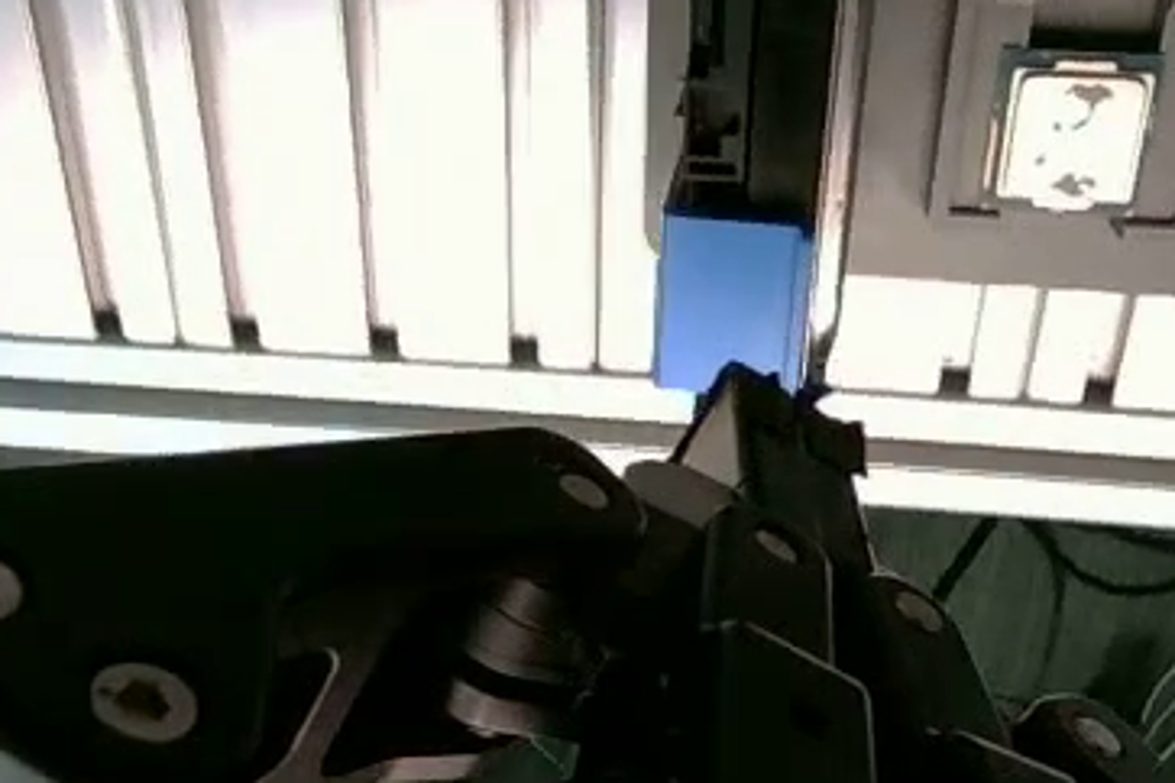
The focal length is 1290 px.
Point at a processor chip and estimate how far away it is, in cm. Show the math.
Pixel: (1079, 114)
Opposite edges: (1065, 208), (1083, 60)
Span in pixels = sqrt((1083 - 1065)^2 + (208 - 60)^2) = 149 px
Actual span ≈ 3.3 cm
Depth = focal length * actual span / span in pixels = 1290 * 3.3 / 149 = 28.6 cm
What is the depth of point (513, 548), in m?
0.105
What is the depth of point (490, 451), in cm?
11.4
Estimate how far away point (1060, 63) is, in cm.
29.0
